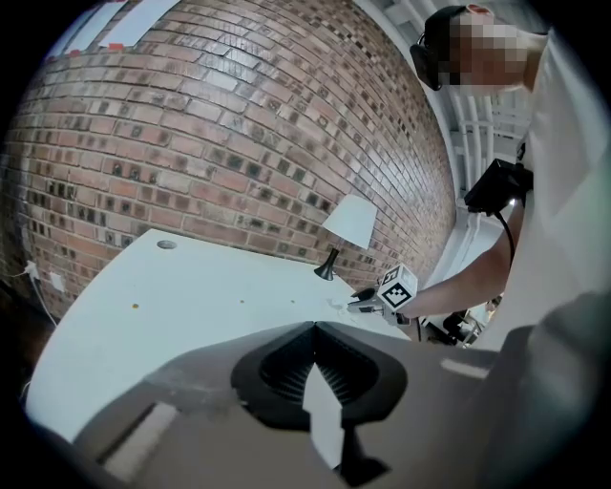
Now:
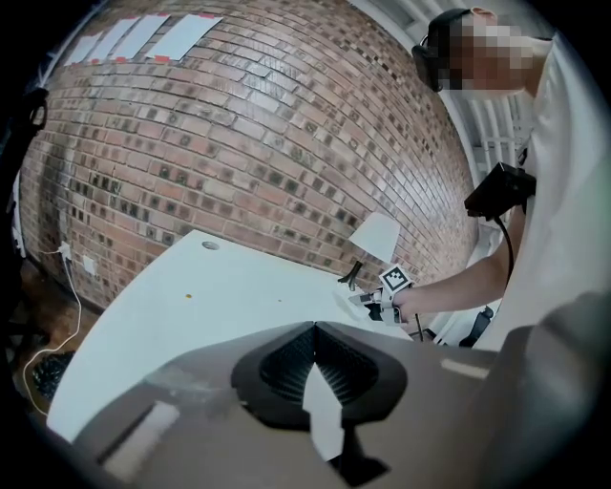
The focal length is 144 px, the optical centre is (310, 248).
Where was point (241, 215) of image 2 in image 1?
[199, 207]
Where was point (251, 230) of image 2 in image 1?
[212, 223]
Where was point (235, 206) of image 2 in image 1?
[192, 198]
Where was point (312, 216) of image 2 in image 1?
[280, 202]
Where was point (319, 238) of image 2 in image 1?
[290, 226]
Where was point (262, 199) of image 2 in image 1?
[221, 186]
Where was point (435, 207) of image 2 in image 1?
[413, 190]
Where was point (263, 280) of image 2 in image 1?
[224, 278]
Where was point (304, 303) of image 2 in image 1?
[271, 300]
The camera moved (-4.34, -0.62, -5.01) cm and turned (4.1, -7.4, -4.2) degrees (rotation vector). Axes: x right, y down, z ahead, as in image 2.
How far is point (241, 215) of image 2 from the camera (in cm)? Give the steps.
In image 1: (199, 207)
Lens distortion: too large to triangulate
Depth by eye ~ 51.1 cm
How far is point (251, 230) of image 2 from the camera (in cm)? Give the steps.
In image 1: (212, 223)
Lens distortion: too large to triangulate
Depth by eye ~ 54.7 cm
